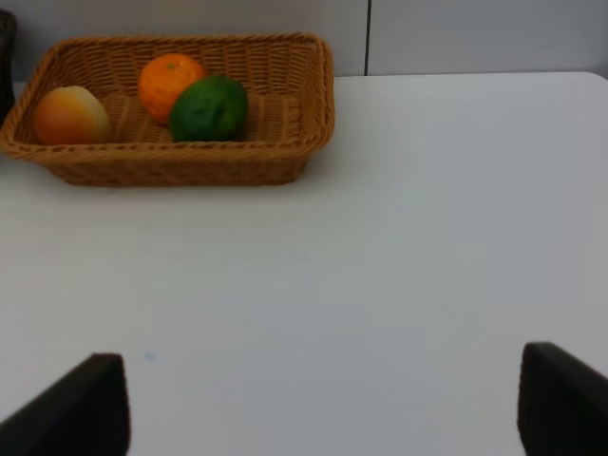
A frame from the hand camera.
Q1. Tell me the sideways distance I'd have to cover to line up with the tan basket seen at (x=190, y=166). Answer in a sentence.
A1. It comes to 94 mm left.

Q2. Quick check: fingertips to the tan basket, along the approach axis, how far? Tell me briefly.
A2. 404 mm from the fingertips.

